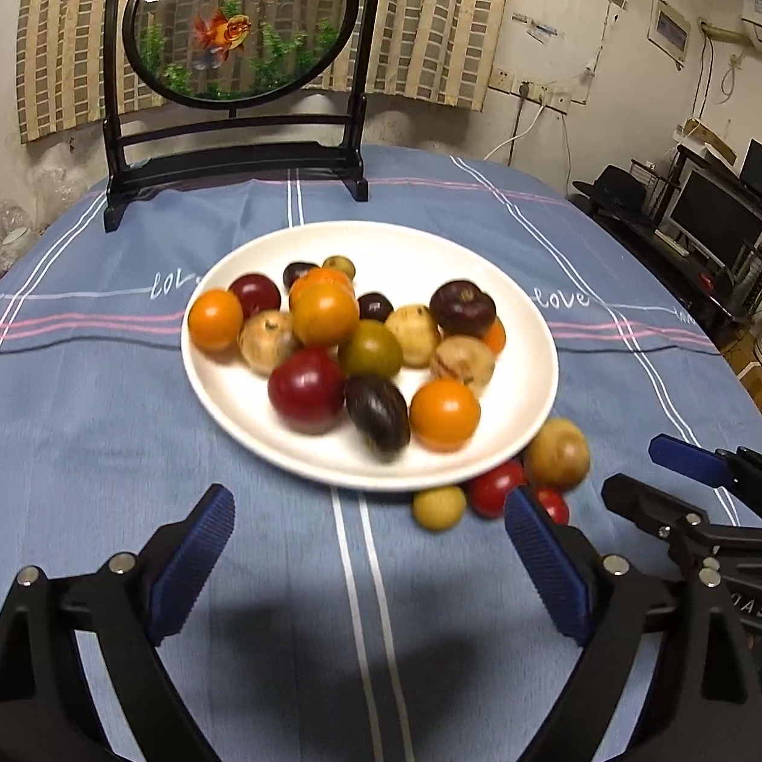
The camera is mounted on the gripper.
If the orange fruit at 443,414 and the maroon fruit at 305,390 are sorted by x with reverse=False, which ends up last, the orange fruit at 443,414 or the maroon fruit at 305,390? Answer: the orange fruit
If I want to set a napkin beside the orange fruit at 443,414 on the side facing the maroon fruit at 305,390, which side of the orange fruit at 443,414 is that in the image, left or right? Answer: left
